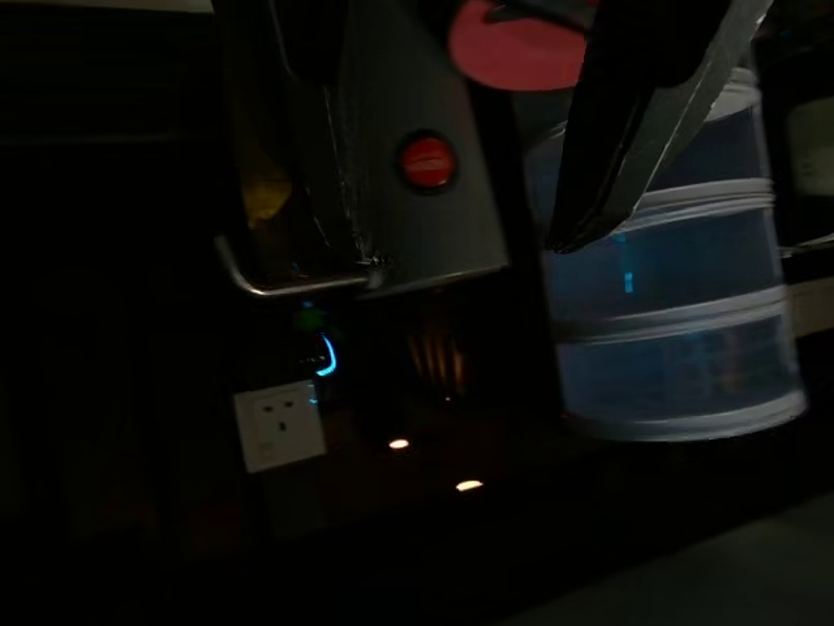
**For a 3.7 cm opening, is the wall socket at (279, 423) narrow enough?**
nope

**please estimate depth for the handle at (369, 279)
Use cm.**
38 cm, roughly.

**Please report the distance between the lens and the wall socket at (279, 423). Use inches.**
It's roughly 21 in from the lens.

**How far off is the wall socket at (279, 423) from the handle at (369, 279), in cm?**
Estimated: 23 cm.

